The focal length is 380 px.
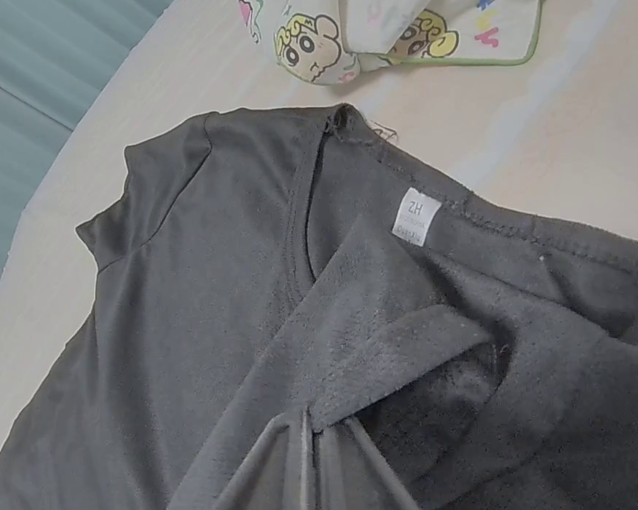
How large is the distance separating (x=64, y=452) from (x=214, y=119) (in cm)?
28.8

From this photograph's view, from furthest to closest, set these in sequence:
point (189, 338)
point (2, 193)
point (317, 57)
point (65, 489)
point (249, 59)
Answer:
point (2, 193), point (249, 59), point (65, 489), point (189, 338), point (317, 57)

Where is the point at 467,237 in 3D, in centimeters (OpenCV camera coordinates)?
(5.1, -0.5, 12.5)

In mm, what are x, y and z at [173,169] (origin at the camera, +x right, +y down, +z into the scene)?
(-121, -71, 297)

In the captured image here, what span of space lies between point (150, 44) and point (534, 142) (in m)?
0.946

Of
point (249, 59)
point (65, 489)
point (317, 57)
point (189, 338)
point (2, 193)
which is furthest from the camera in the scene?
point (2, 193)

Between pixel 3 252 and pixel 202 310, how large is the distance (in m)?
2.058

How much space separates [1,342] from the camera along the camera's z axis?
1.897ft

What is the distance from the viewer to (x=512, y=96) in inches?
5.51

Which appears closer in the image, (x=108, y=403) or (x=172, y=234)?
(x=108, y=403)

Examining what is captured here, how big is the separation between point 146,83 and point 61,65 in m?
1.028

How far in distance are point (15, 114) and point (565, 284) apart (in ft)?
5.970

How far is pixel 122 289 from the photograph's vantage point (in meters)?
0.256

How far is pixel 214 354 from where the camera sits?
7.15 inches

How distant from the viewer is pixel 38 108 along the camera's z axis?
123.7 cm

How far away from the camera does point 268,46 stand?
0.215 m

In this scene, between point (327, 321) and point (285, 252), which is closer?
point (327, 321)

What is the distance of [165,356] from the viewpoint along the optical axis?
0.206m

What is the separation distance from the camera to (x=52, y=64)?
1164 millimetres

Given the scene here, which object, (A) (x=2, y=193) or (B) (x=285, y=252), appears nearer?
(B) (x=285, y=252)

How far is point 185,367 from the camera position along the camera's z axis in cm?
19.2

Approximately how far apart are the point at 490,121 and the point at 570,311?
8.6cm

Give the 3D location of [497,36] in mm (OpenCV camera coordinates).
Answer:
(83, -98, 147)
